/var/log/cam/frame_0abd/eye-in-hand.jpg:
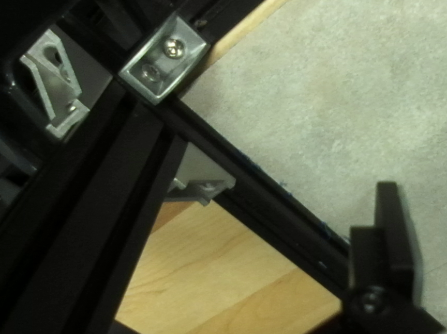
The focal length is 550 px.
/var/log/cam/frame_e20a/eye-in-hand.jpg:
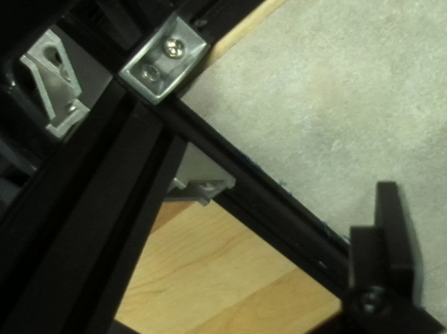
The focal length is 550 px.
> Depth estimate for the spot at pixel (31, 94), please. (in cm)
26.7
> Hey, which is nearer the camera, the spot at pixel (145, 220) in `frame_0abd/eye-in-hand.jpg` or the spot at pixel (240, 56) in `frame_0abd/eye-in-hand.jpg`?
spot at pixel (145, 220) in `frame_0abd/eye-in-hand.jpg`
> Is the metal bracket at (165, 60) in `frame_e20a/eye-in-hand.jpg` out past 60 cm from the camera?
no
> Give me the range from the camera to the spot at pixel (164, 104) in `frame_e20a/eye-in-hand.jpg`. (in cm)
24.7
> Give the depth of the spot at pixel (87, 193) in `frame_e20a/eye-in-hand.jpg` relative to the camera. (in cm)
19.2
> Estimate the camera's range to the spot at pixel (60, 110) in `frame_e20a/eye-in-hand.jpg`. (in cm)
22.4
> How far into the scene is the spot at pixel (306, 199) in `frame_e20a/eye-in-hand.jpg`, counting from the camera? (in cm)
28.3
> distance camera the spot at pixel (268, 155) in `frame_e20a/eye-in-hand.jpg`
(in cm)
27.0
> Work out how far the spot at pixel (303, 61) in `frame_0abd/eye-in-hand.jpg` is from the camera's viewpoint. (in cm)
23.7
